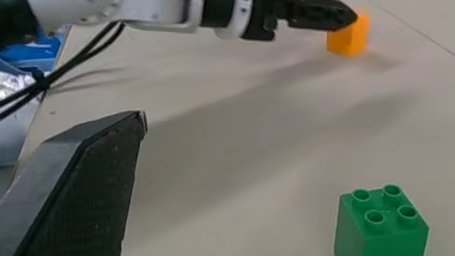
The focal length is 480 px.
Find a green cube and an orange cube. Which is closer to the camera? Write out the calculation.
Green cube: pixel (382, 233), depth ≈ 20.7 cm
Orange cube: pixel (347, 41), depth ≈ 47.5 cm
Compare the depths: 20.7 < 47.5
Closer to the camera: green cube
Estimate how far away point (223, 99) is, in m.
0.386
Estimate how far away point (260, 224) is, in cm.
26.0
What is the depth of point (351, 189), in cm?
28.8
